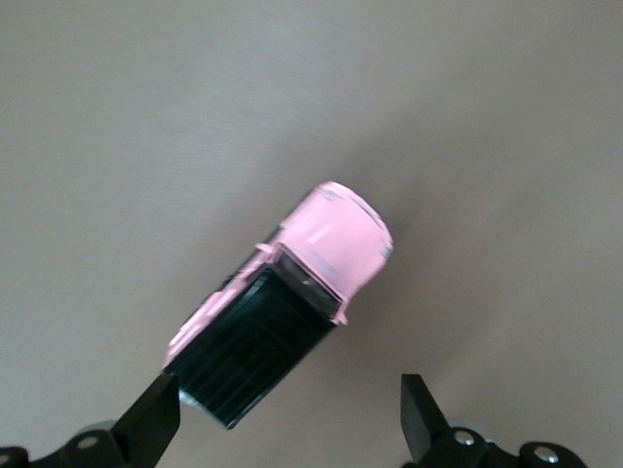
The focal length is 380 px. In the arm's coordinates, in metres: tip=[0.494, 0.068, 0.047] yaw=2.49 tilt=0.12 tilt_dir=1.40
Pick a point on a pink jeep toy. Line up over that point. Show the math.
Pink jeep toy: pixel (283, 316)
Where the gripper would land: (290, 371)
Gap right in the image ≈ -0.002 m
Gap up in the image ≈ 0.026 m
Image right, in the arm's axes = (cos(yaw), sin(yaw)) = (cos(2.49), sin(2.49)) = (-0.795, 0.606)
Image up, in the arm's axes = (-sin(yaw), cos(yaw)) = (-0.606, -0.795)
Move = gap right · image right + gap up · image up = -0.002 · (-0.795, 0.606) + 0.026 · (-0.606, -0.795) = (-0.014, -0.022) m
New position = tip + move = (0.494, 0.068) + (-0.014, -0.022) = (0.480, 0.046) m
Length of the move = √((-0.014)² + (-0.022)²) = 0.026 m
Lined up to begin with (within 0.02 m)? 0.026 ≥ 0.02, so no
